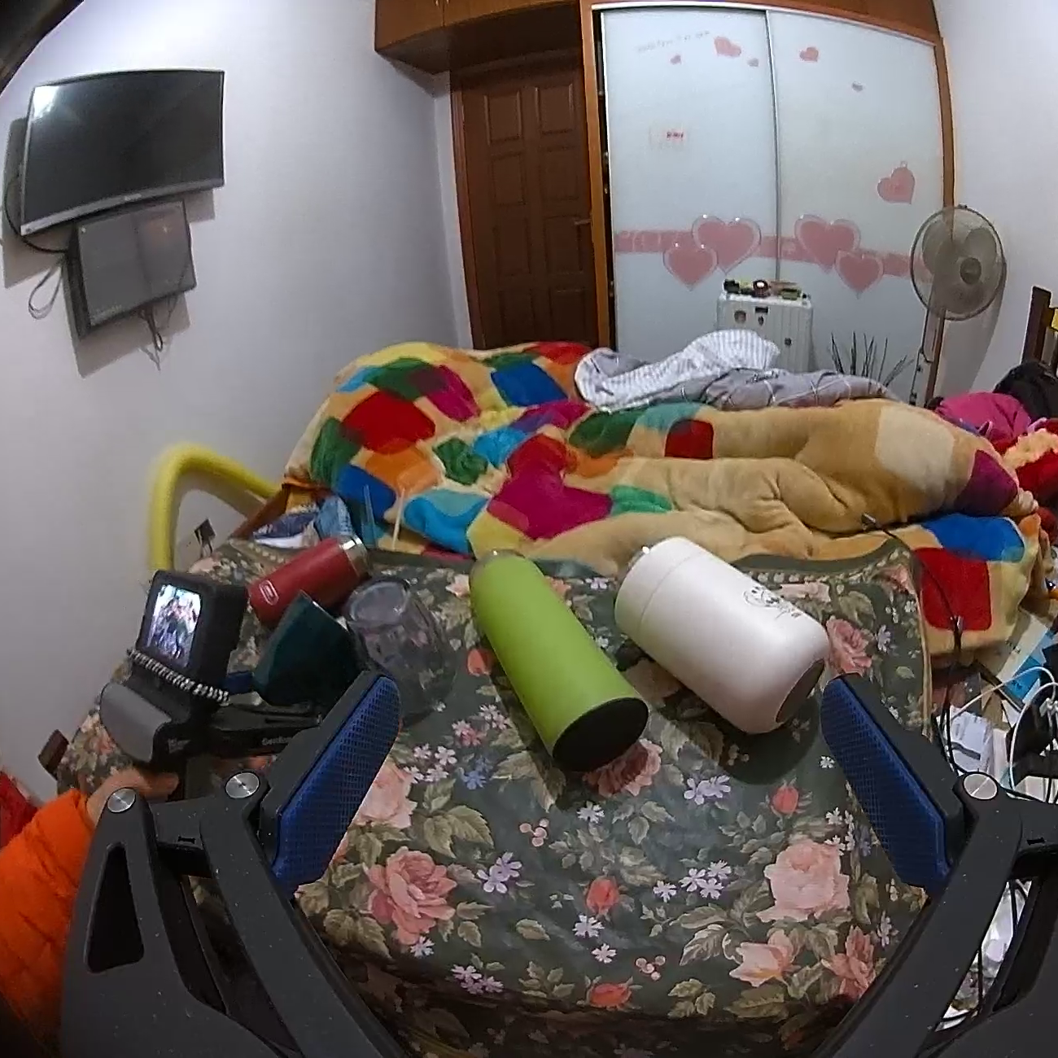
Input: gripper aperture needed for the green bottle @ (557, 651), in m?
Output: 0.063
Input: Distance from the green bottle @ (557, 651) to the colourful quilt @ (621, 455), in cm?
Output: 56.4
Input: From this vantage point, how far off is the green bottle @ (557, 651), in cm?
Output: 30.4
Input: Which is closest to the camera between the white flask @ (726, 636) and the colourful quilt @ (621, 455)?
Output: white flask
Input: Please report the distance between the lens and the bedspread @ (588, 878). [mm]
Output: 238
